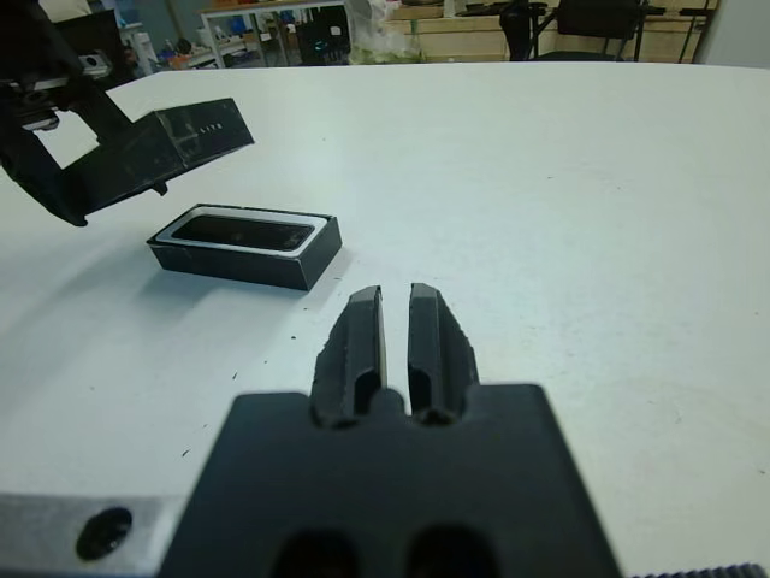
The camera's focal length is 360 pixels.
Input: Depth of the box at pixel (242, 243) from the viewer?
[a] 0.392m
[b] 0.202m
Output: [b] 0.202m
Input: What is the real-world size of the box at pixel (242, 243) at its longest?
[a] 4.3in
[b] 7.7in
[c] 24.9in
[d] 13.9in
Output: [a] 4.3in
